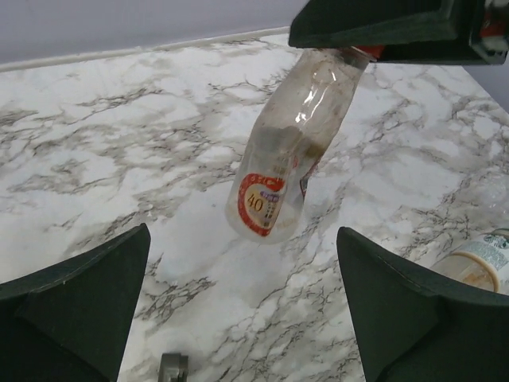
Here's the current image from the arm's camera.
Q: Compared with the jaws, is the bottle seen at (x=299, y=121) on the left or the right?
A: Right.
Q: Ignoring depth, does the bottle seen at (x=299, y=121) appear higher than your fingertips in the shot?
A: Yes.
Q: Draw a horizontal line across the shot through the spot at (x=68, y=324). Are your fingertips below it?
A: No.
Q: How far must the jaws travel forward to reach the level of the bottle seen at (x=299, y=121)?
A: Around 2.3 in.
